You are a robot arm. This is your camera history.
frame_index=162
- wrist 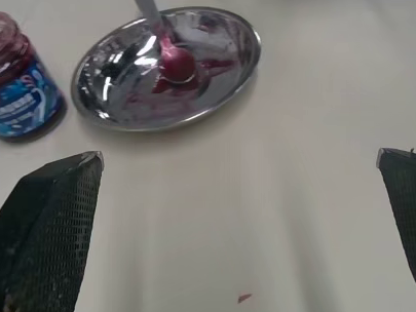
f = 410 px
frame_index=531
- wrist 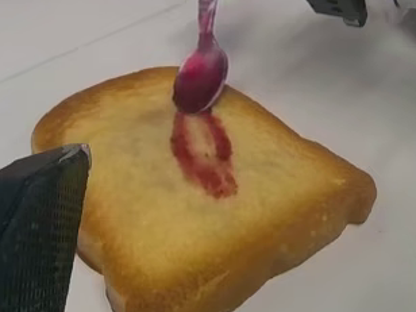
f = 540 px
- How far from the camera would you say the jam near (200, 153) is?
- 230 millimeters
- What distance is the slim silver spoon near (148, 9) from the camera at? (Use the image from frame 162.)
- 332 millimeters
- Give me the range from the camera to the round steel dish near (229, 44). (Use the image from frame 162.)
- 304 millimeters
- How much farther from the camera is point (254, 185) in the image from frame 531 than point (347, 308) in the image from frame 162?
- 28 millimeters
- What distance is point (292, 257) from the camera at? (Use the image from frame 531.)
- 209 millimeters
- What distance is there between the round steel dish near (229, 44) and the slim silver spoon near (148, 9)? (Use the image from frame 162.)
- 81 millimeters
